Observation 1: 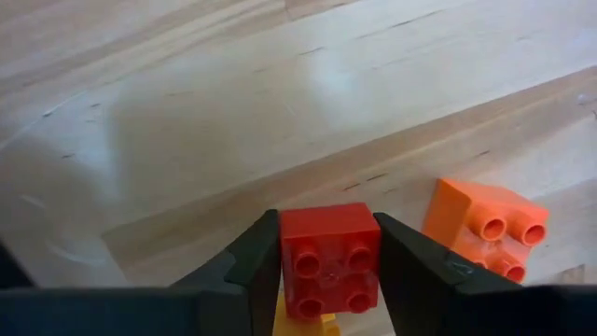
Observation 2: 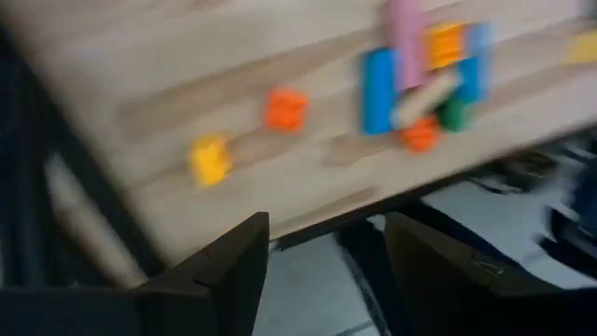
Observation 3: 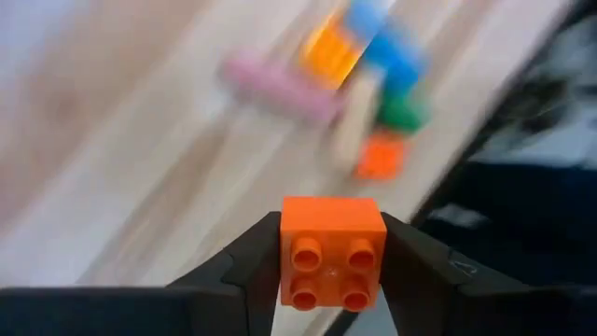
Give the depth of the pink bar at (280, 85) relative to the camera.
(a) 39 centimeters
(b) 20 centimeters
b
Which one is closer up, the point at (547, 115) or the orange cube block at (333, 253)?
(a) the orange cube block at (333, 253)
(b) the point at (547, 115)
a
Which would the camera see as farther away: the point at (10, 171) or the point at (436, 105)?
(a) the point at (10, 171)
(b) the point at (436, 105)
b
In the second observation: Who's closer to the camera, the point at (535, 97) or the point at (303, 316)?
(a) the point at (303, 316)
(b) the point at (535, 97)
b
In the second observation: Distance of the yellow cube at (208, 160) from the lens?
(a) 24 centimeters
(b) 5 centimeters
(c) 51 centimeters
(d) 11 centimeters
a
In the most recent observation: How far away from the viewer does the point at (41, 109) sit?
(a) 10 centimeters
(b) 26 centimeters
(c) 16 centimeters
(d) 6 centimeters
c
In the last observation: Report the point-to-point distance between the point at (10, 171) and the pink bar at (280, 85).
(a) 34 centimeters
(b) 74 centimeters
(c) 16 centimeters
c
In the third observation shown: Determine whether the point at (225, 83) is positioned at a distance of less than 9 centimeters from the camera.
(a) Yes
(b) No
b
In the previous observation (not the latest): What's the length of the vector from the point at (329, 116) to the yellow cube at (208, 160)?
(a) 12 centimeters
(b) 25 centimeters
a
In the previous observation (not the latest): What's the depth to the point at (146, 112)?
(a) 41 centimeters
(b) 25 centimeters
b
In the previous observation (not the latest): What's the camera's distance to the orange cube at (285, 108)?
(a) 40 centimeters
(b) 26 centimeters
b
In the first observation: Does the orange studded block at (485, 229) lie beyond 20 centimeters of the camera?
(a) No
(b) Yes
a
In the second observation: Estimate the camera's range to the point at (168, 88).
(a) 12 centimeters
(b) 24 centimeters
b
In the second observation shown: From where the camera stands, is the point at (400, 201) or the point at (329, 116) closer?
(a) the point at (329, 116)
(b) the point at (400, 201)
a
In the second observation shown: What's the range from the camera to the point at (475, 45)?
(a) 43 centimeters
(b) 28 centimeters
b
